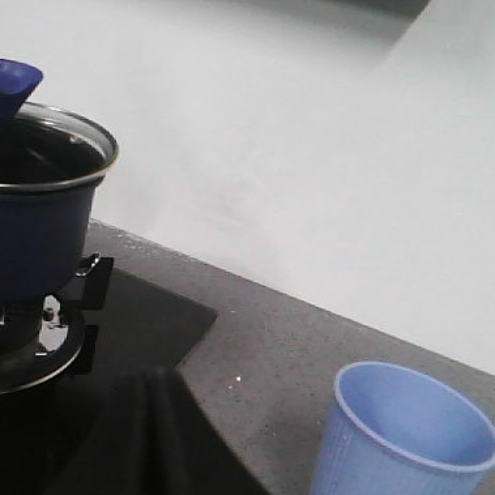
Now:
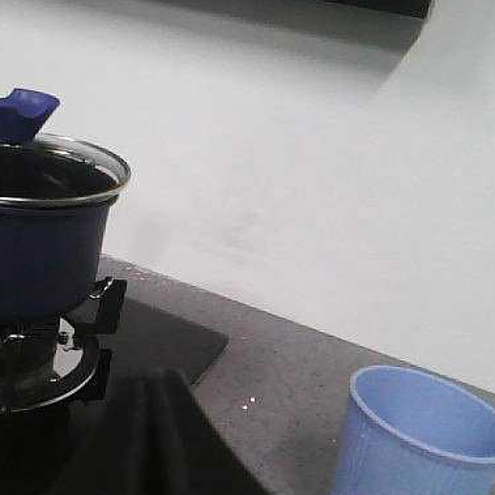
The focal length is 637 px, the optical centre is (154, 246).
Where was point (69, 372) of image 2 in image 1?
[55, 350]
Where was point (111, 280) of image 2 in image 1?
[98, 257]
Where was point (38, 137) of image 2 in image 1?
[21, 111]
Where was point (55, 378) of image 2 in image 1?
[41, 352]
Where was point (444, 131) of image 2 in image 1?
[448, 105]
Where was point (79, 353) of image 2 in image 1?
[64, 330]
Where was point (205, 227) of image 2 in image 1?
[198, 196]
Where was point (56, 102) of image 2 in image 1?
[40, 75]
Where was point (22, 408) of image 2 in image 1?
[4, 391]
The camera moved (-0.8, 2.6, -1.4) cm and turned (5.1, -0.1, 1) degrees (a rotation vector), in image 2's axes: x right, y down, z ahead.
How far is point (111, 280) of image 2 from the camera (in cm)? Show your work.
Match in image 1: (98, 257)
Lens distortion: small
Corrected for the turn = (98, 257) rotated by (-5.1, 0.1, -1) degrees = (100, 315)
Shift in y = 315 - 280 = 35 px
Pixels from centre = 315 - 246 = 69 px
Depth = (focal length × move down - pixels from centre × move ahead) / shift = (637 × 2.6 - 69 × (-1.4)) / 35 = (1656.2 - (-96.6)) / 35 = 1752.8 / 35 = 50.1 cm
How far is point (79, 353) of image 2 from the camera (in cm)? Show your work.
Match in image 1: (64, 330)
Lens distortion: small
Corrected for the turn = (64, 330) rotated by (-5.1, 0.1, -1) degrees = (66, 390)
Shift in y = 390 - 353 = 37 px
Pixels from centre = 390 - 246 = 144 px
Depth = (focal length × move down - pixels from centre × move ahead) / shift = (637 × 2.6 - 144 × (-1.4)) / 37 = (1656.2 - (-201.6)) / 37 = 1857.8 / 37 = 50.2 cm
